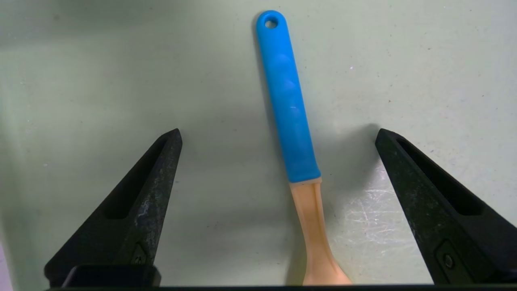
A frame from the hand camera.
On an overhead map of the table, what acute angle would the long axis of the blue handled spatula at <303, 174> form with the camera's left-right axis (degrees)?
About 75°.

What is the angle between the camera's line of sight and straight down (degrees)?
About 8°.

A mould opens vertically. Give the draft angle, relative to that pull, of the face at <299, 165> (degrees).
About 85°.

